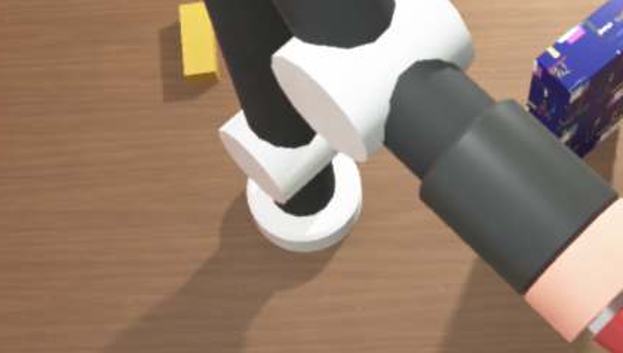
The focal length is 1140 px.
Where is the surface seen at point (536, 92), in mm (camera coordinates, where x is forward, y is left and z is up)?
(908, -179, 67)

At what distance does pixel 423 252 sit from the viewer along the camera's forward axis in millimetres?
1002

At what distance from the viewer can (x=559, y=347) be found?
3.142 feet

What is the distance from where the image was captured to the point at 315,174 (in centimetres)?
89.9

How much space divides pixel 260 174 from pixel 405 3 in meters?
0.31

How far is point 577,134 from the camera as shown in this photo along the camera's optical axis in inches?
37.51

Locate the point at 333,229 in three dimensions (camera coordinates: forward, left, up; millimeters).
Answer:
(984, -19, -46)

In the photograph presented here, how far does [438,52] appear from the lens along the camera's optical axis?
607mm

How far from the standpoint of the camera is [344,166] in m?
1.00

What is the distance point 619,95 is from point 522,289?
41.5 cm

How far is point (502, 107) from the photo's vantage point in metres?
0.59

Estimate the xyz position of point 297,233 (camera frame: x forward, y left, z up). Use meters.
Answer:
(0.983, 0.012, -0.049)

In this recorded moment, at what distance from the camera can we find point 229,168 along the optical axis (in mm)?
1052

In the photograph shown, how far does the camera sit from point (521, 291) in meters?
0.59
